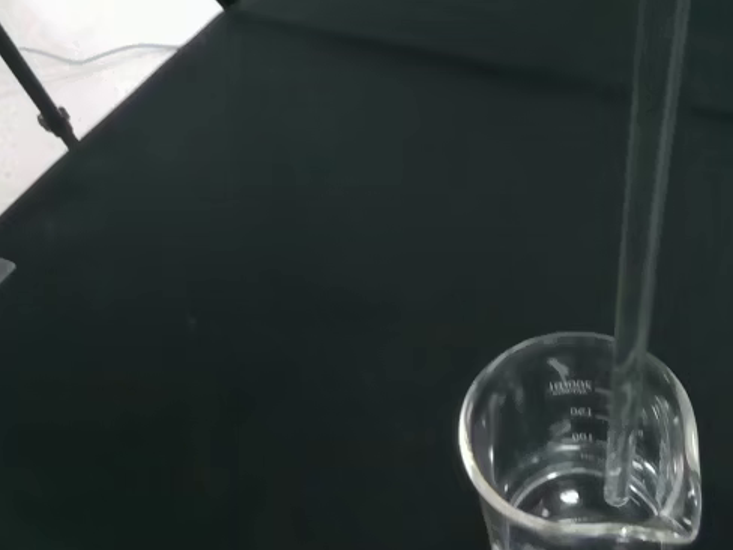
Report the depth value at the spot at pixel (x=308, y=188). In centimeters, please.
49.4
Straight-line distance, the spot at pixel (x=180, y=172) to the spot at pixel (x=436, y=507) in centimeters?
25.9
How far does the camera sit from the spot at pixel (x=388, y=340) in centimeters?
41.6
